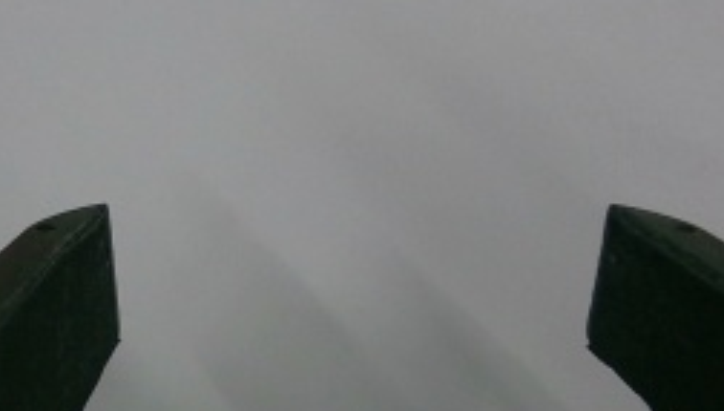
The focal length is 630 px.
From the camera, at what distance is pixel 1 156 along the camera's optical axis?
0.135m

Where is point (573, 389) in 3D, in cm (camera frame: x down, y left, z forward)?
(3.8, -4.3, 13.2)

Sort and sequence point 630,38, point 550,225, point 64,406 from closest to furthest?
point 64,406, point 550,225, point 630,38

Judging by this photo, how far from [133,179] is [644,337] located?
0.346ft

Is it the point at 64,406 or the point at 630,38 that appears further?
the point at 630,38

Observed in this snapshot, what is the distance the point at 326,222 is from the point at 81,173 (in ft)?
0.186

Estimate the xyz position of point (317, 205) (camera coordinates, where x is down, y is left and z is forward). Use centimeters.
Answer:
(0.0, 1.0, 14.2)

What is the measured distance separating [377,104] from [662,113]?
0.075 meters

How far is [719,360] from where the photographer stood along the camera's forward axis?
0.078m

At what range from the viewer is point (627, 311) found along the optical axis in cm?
9.2

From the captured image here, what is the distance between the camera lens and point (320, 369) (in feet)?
0.412

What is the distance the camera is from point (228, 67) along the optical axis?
157 mm

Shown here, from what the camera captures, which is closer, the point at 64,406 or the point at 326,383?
the point at 64,406

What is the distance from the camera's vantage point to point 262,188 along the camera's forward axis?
0.465 feet

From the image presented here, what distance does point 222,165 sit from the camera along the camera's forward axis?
0.143m

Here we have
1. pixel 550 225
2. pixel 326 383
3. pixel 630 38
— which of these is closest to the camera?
pixel 326 383

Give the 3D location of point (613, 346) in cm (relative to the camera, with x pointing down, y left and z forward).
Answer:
(2.1, -3.6, 9.6)

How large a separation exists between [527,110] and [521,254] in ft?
0.134

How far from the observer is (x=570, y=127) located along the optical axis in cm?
16.4

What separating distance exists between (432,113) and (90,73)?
0.086 meters

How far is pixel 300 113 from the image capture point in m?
0.153

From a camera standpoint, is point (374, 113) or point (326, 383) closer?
point (326, 383)

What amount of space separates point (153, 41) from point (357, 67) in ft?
0.175
